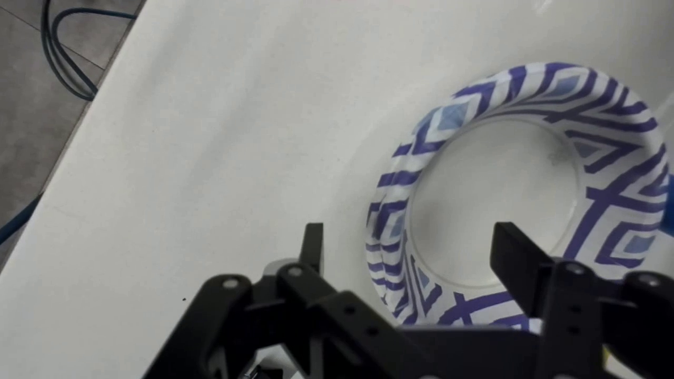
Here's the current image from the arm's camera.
Query: Which is closer: the top paper bowl @ <489, 199>, the kitchen counter @ <210, 158>?
[A] the top paper bowl [B] the kitchen counter
Result: B
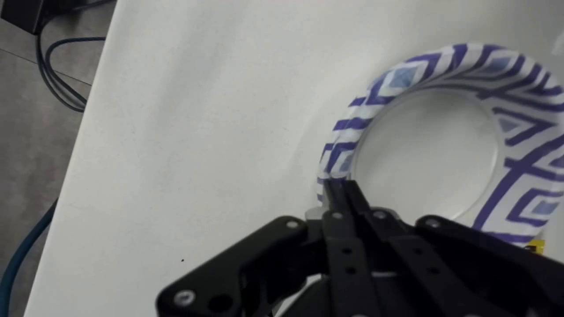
Query: Which is closer: the surface at <170, 249>, the surface at <461, 76>?
[A] the surface at <461, 76> [B] the surface at <170, 249>
Result: A
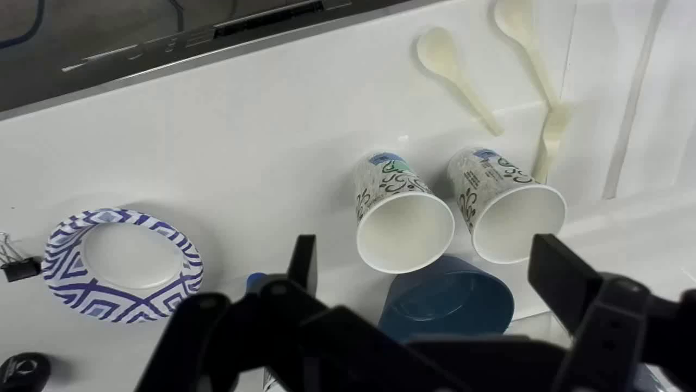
Query: Which is closer: the paper bowl @ <132, 255>, the blue bowl @ <449, 304>?
[A] the paper bowl [B] the blue bowl
Result: A
